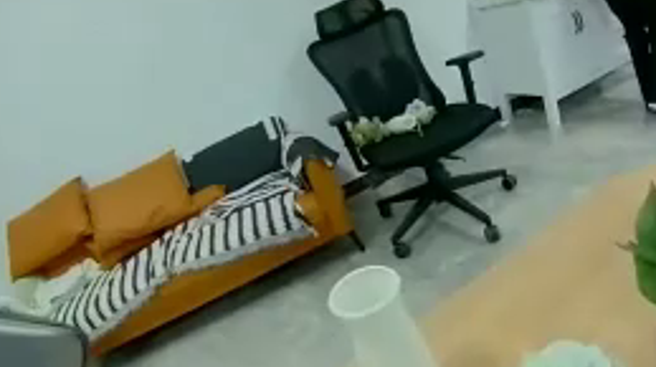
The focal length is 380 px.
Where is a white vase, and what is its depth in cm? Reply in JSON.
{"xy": [388, 348], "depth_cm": 39.2}
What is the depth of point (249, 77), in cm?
196.3
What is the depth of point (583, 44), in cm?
183.1
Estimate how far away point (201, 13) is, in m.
1.811
